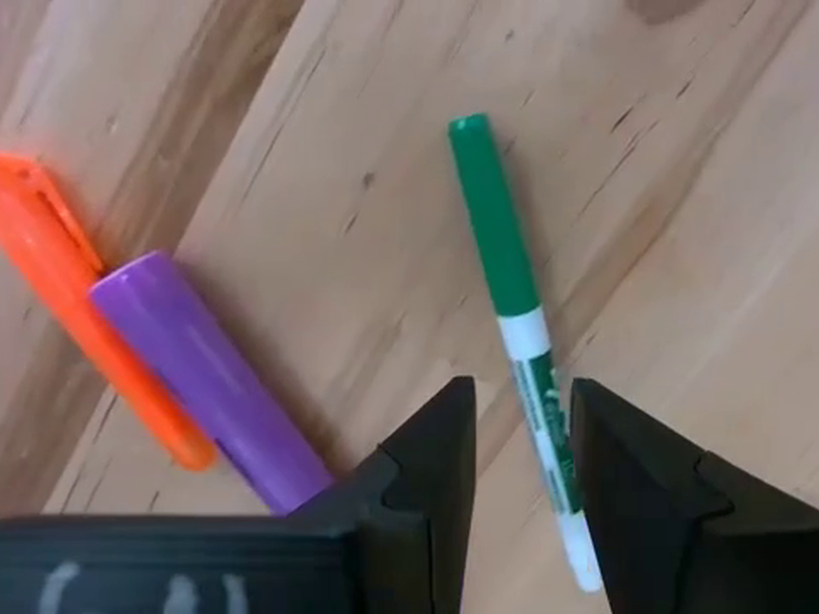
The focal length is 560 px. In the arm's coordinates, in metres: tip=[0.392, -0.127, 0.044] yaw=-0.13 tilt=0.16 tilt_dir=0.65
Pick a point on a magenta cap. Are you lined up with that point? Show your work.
Magenta cap: at (145, 299)
Spot straight below the gripper: (512, 369)
Gap right in the image: about -0.079 m
Gap up in the image: about 0.020 m
Image right, in the arm's axes = (cos(yaw), sin(yaw)) = (cos(-0.13), sin(-0.13)) = (0.992, -0.130)
Image up, in the arm's axes = (-sin(yaw), cos(yaw)) = (0.130, 0.992)
Move = gap right * image right + gap up * image up = -0.079 * (0.992, -0.130) + 0.020 * (0.130, 0.992) = (-0.076, 0.030) m
Target = tip + move = (0.392, -0.127) + (-0.076, 0.030) = (0.316, -0.097) m
Distance to move = sqrt((-0.076)^2 + 0.030^2) = 0.082 m
Lined up (within 0.02 m)? 0.082 >= 0.02, so no
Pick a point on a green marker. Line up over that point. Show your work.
Green marker: at (495, 224)
Spot straight below the gripper: (512, 369)
Gap right in the image: about -0.005 m
Gap up in the image: about 0.035 m
Image right, in the arm's axes = (cos(yaw), sin(yaw)) = (cos(-0.13), sin(-0.13)) = (0.992, -0.130)
Image up, in the arm's axes = (-sin(yaw), cos(yaw)) = (0.130, 0.992)
Move = gap right * image right + gap up * image up = -0.005 * (0.992, -0.130) + 0.035 * (0.130, 0.992) = (0.000, 0.035) m
Target = tip + move = (0.392, -0.127) + (0.000, 0.035) = (0.392, -0.092) m
Distance to move = sqrt(0.000^2 + 0.035^2) = 0.035 m
Lined up already (within 0.02 m)? 0.035 >= 0.02, so no
